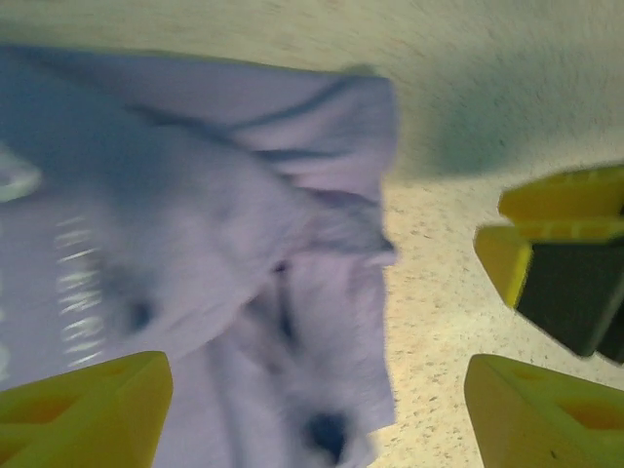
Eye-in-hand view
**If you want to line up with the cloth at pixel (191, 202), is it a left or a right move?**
left

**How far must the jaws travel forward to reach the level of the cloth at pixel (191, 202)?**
9.4 cm

